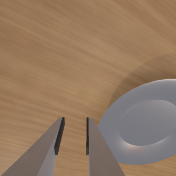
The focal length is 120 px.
is the plate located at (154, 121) more right than the gripper fingers
yep
My hand camera: how far up or down to the plate from my aim in cm? No need to be exact. Answer in a sentence.
The plate is 6 cm down.
What's the forward offset of the plate from the fingertips along the tool axis in cm? No need to be exact. Tell me briefly.
About 7 cm.
